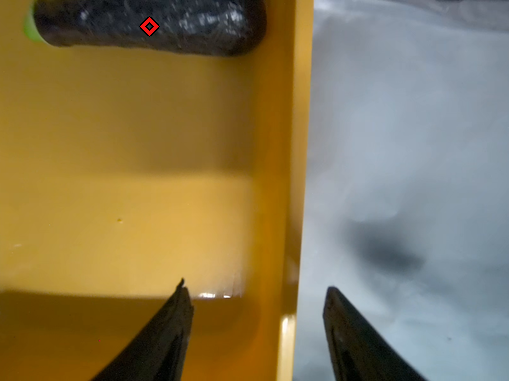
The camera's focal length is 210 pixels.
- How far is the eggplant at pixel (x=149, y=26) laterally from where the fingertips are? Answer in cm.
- Estimate: 6.1 cm to the left.
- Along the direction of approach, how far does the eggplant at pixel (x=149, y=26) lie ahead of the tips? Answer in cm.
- Around 8.1 cm to go.
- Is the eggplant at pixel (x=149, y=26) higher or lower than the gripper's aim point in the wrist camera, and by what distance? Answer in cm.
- Shift 10.6 cm up to line up.
